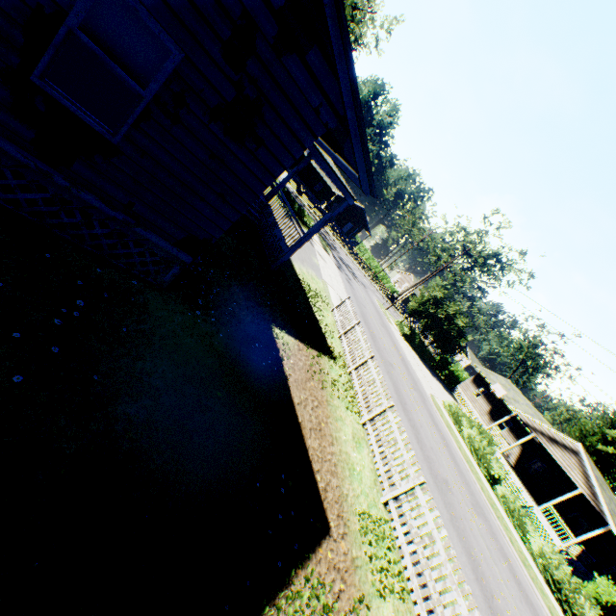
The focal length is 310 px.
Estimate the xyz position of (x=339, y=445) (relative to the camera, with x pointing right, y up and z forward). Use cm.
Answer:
(83, -364, 816)

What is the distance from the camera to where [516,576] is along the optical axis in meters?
13.0

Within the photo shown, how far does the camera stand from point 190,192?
17.2 ft

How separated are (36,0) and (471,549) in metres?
16.6

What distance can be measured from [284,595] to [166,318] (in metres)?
4.81

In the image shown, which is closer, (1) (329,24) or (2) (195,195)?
(1) (329,24)

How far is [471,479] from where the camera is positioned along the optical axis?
1773 cm

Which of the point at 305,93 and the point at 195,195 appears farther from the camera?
the point at 195,195

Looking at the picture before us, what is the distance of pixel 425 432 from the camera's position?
16.3 m

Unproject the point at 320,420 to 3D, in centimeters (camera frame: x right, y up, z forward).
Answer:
(35, -300, 823)

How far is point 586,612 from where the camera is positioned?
47.9 feet

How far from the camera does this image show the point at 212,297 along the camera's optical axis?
7.79 m

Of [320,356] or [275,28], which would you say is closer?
[275,28]

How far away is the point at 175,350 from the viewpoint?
5.61 meters

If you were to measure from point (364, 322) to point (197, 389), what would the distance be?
17.8 m

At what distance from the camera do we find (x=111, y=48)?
35.5ft

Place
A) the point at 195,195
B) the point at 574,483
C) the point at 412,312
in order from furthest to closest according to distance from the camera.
the point at 412,312
the point at 574,483
the point at 195,195

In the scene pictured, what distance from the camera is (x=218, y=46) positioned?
4.10m

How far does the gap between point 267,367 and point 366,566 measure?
4.50 metres

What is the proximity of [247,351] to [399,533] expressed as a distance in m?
5.59

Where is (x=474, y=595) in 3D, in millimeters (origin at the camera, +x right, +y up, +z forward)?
(4825, -8301, 8898)

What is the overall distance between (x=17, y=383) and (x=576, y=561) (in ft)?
118

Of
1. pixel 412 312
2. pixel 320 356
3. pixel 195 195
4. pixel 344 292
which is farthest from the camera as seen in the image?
pixel 412 312
